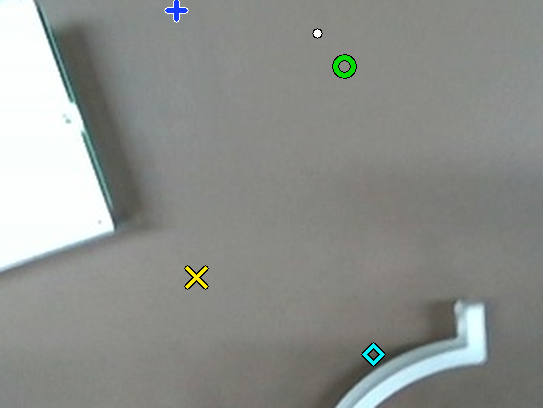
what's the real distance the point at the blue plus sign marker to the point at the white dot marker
0.064 m

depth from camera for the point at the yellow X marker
0.349 m

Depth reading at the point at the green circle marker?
0.343 m

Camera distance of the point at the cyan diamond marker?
0.351 m

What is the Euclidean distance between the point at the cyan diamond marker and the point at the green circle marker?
0.134 m

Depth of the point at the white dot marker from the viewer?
0.343 m

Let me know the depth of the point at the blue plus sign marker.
0.342 m

